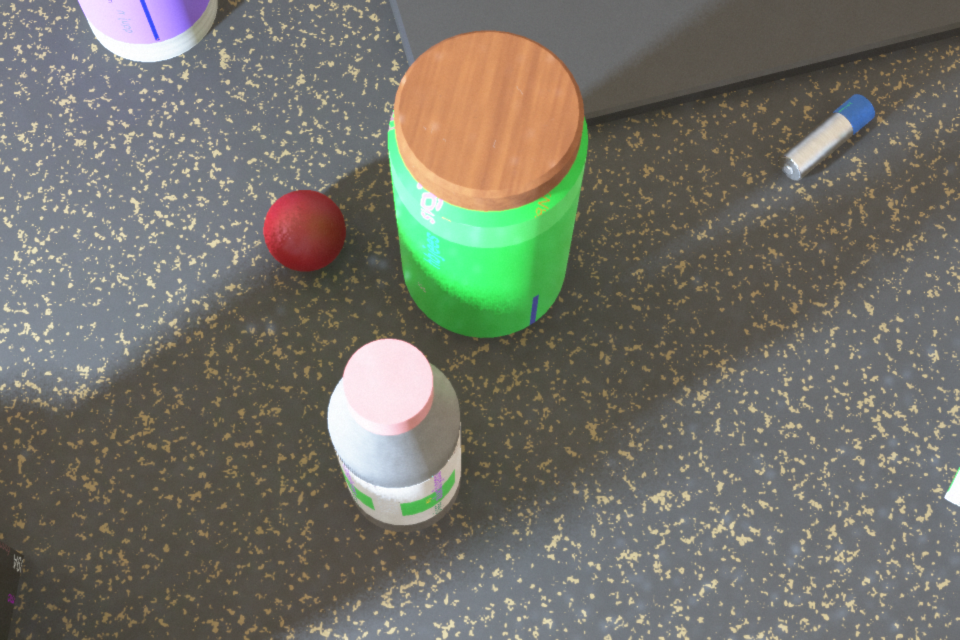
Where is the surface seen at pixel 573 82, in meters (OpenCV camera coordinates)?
(0.033, -0.085, 0.475)

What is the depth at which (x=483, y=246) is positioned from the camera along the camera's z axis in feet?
1.611

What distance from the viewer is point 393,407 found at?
17.37 inches

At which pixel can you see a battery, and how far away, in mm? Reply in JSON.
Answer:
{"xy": [826, 137], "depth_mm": 611}

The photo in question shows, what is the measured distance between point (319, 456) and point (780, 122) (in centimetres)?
26.7

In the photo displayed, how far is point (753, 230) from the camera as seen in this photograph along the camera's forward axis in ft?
2.000

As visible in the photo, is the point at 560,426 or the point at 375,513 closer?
the point at 375,513

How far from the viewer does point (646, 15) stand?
63.6 centimetres

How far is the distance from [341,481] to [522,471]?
77mm

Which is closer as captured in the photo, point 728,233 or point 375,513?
point 375,513

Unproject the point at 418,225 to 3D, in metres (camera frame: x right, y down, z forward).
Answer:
(-0.023, -0.035, 0.499)

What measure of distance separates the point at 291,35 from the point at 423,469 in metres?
0.266

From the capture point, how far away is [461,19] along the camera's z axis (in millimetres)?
634

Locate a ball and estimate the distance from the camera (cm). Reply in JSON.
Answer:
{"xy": [304, 230], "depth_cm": 57.0}

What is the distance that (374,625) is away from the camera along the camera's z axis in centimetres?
54.5

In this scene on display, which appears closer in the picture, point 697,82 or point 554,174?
point 554,174

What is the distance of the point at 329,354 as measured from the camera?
1.924ft

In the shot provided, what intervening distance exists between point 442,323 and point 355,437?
0.417 feet

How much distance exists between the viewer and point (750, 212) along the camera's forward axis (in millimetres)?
613
